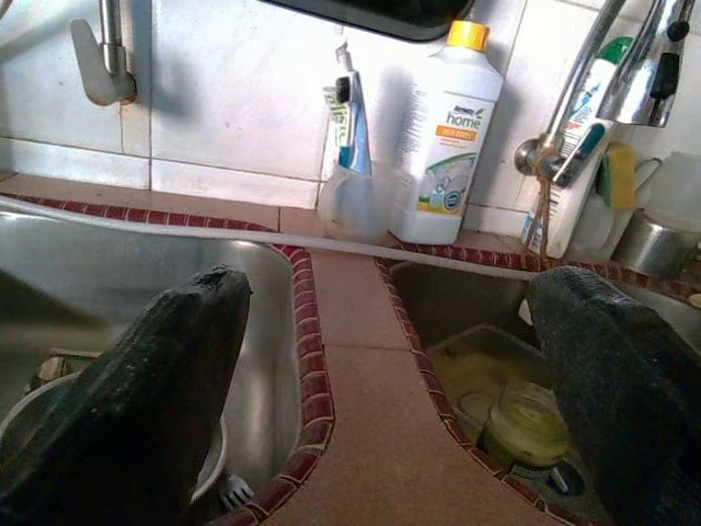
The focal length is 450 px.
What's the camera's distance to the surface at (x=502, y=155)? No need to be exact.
55cm
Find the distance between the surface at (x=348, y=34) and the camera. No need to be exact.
47cm
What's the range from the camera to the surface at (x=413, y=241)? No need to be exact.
49cm
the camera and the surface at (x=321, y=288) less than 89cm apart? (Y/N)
Y
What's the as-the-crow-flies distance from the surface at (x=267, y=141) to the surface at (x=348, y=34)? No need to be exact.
15cm
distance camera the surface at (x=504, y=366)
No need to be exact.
51cm
